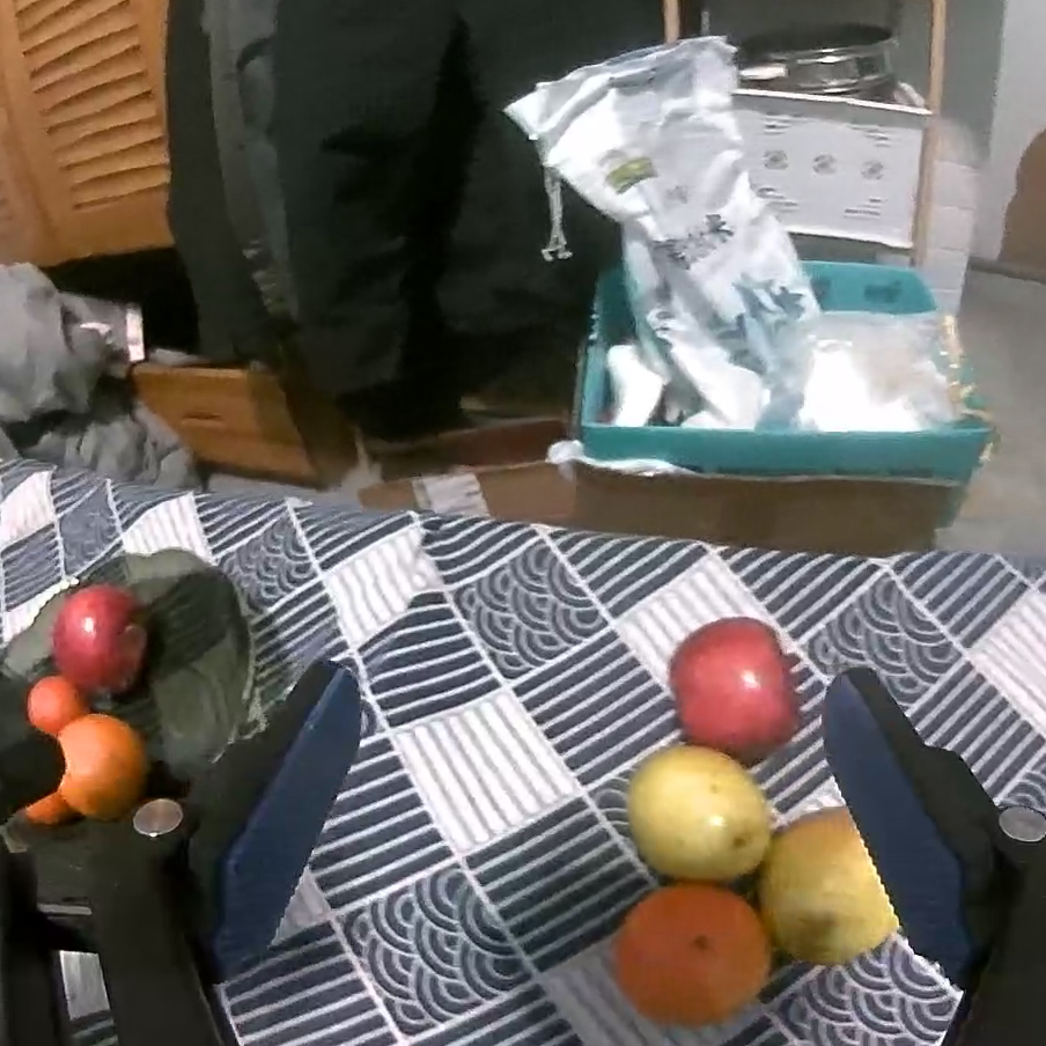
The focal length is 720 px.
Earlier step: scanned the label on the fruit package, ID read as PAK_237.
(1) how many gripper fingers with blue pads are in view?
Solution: There are two blue-padded gripper fingers in view.
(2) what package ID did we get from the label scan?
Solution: PAK_237
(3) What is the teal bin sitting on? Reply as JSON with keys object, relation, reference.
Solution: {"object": "teal bin", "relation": "on", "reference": "brown cardboard box"}
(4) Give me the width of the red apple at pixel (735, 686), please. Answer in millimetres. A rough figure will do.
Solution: 58
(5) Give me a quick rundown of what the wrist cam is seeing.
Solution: The gripper is open over a table covered with a blue and white patterned cloth, with fruit on the right and more fruit by a dark green leaf-like item on the left. Behind the table there's a person in dark pants, a teal bin with white bags in it, and a louvered wooden door.
